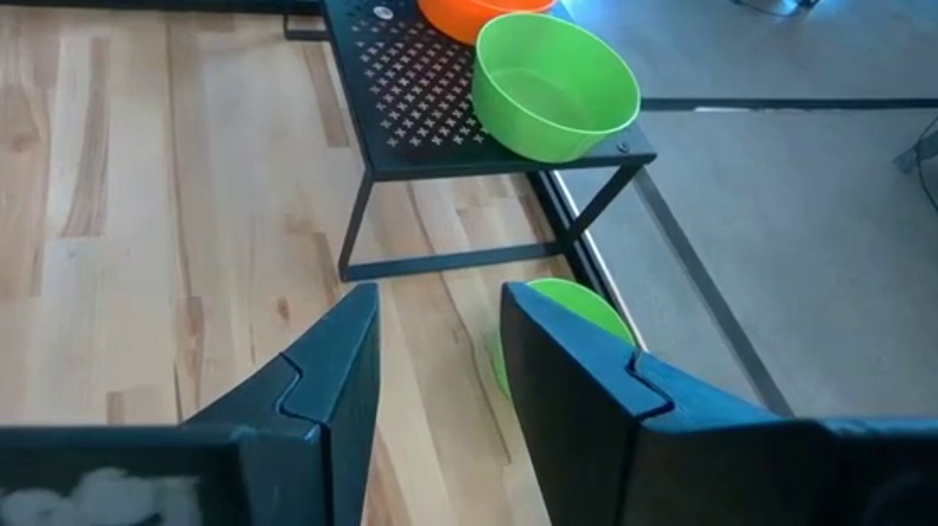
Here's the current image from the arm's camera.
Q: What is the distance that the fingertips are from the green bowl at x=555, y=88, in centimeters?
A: 35.6
